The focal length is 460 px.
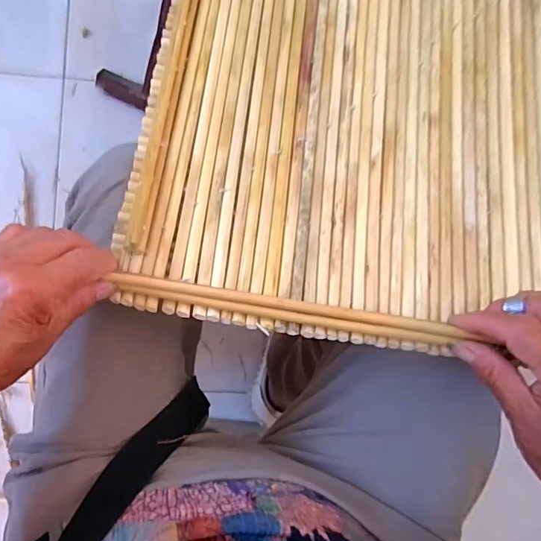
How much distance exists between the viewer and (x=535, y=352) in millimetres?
288

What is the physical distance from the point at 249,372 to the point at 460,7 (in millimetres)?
506

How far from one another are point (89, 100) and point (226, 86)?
0.448 meters

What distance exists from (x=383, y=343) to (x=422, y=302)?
0.041 metres

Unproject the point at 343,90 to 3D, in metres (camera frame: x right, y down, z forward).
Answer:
(0.049, -0.136, 0.398)

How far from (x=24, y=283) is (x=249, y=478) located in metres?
0.212

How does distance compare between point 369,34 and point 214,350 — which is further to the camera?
point 214,350

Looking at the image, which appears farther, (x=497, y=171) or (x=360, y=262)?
(x=497, y=171)

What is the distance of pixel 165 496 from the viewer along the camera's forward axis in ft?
0.991

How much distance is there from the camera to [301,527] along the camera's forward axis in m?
0.298

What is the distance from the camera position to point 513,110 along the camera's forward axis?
412 mm

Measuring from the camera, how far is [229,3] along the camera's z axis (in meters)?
0.412

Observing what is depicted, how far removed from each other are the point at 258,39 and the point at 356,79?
8.5 cm

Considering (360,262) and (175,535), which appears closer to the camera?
(175,535)

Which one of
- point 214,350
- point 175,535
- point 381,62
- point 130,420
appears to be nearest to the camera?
point 175,535

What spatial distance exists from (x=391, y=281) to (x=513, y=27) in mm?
242

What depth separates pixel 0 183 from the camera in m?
0.676

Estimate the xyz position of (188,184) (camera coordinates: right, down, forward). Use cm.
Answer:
(-6.4, -6.0, 34.1)

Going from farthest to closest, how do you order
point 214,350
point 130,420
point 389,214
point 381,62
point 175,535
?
point 214,350 → point 381,62 → point 389,214 → point 130,420 → point 175,535

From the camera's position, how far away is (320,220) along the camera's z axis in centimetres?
35.1

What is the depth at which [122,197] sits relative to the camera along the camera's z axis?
1.101 feet

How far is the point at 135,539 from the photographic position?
0.896 ft

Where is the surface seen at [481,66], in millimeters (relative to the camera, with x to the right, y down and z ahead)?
(155, -154, 422)
